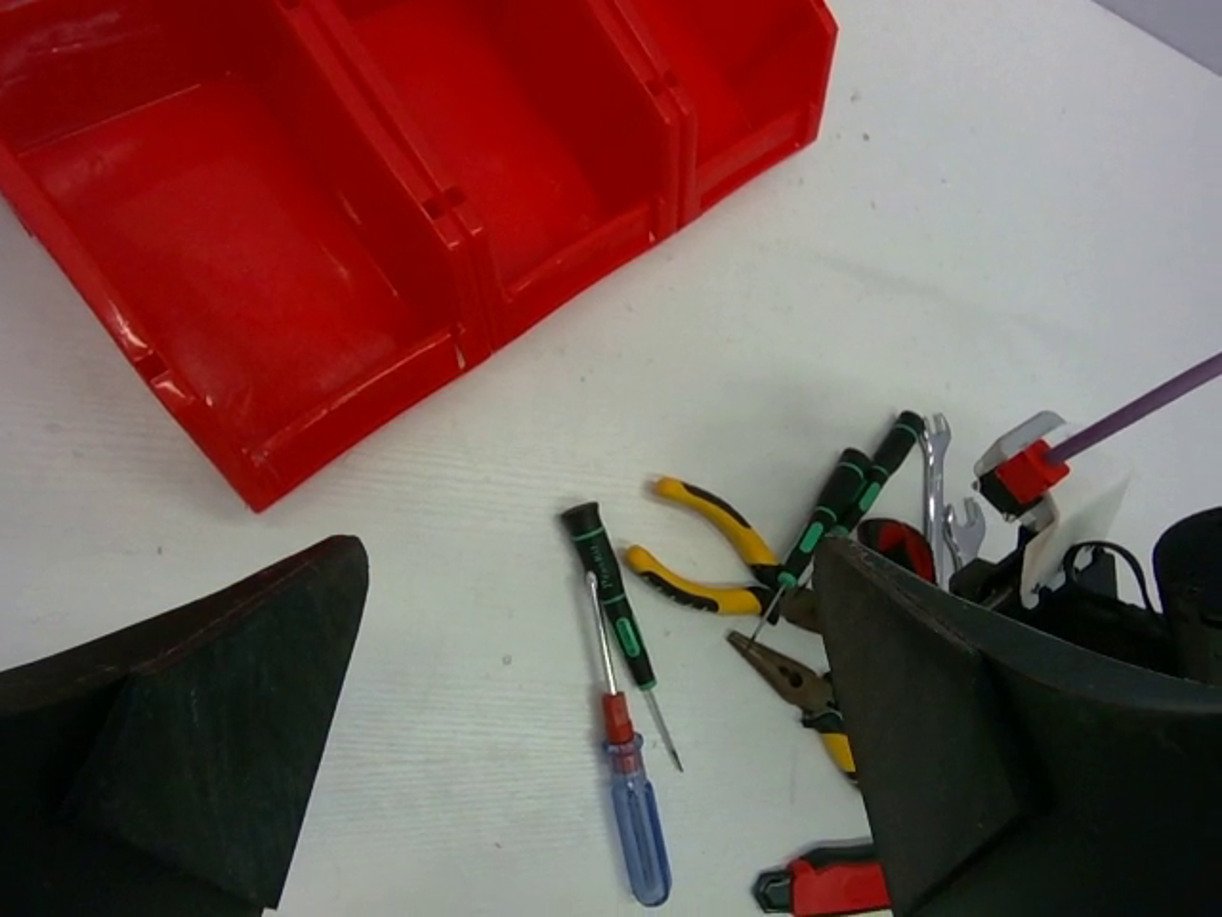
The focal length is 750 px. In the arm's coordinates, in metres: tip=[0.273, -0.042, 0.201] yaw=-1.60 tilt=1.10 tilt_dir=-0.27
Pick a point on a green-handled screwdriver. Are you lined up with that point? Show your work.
Green-handled screwdriver: pixel (583, 524)
Where the gripper would land if it went straight down: (407, 570)
Gap right in the picture ~ 0.079 m
Gap up in the picture ~ 0.022 m
Picture right, in the arm's axes = (cos(yaw), sin(yaw)) = (cos(-1.60), sin(-1.60)) = (-0.029, -1.000)
Picture up, in the arm's axes = (-sin(yaw), cos(yaw)) = (1.000, -0.029)
Move = gap right * picture right + gap up * picture up = 0.079 * (-0.029, -1.000) + 0.022 * (1.000, -0.029) = (0.020, -0.080) m
Target = tip + move = (0.273, -0.042) + (0.020, -0.080) = (0.293, -0.122) m
Length of the move = sqrt(0.020**2 + (-0.080)**2) = 0.082 m
Lined up (within 0.02 m)? 0.082 >= 0.02, so no
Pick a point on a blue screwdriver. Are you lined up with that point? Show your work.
Blue screwdriver: pixel (634, 801)
Where the gripper would land if it went straight down: (407, 570)
Gap right in the picture ~ 0.107 m
Gap up in the picture ~ -0.109 m
Picture right, in the arm's axes = (cos(yaw), sin(yaw)) = (cos(-1.60), sin(-1.60)) = (-0.029, -1.000)
Picture up, in the arm's axes = (-sin(yaw), cos(yaw)) = (1.000, -0.029)
Move = gap right * picture right + gap up * picture up = 0.107 * (-0.029, -1.000) + (-0.109) * (1.000, -0.029) = (-0.112, -0.104) m
Target = tip + move = (0.273, -0.042) + (-0.112, -0.104) = (0.161, -0.146) m
Length of the move = sqrt((-0.112)**2 + (-0.104)**2) = 0.153 m
Lined up (within 0.02 m)? 0.153 >= 0.02, so no
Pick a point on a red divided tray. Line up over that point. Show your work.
Red divided tray: pixel (312, 205)
Where the gripper would land if it went straight down: (407, 570)
Gap right in the picture ~ -0.051 m
Gap up in the picture ~ 0.161 m
Picture right, in the arm's axes = (cos(yaw), sin(yaw)) = (cos(-1.60), sin(-1.60)) = (-0.029, -1.000)
Picture up, in the arm's axes = (-sin(yaw), cos(yaw)) = (1.000, -0.029)
Move = gap right * picture right + gap up * picture up = -0.051 * (-0.029, -1.000) + 0.161 * (1.000, -0.029) = (0.162, 0.046) m
Target = tip + move = (0.273, -0.042) + (0.162, 0.046) = (0.435, 0.004) m
Length of the move = sqrt(0.162**2 + 0.046**2) = 0.168 m
Lined up to begin with (within 0.02 m)? 0.168 >= 0.02, so no
